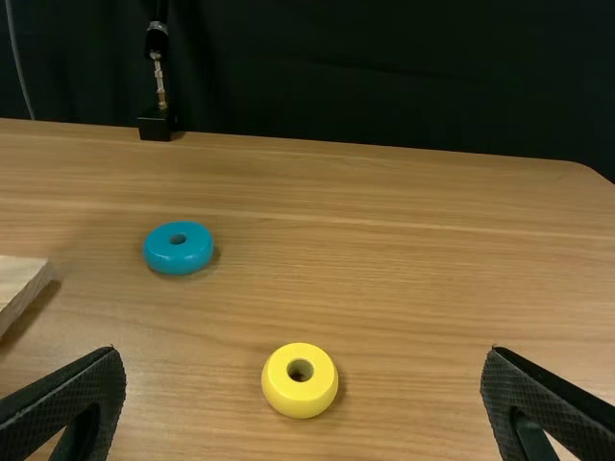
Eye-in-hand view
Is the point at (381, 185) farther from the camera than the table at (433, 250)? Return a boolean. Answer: true
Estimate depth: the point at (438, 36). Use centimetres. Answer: 60.7
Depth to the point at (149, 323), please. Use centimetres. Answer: 28.6
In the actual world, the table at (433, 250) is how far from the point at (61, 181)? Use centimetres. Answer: 44.0
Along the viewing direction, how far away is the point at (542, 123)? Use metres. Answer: 0.667
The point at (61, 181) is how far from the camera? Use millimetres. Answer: 447
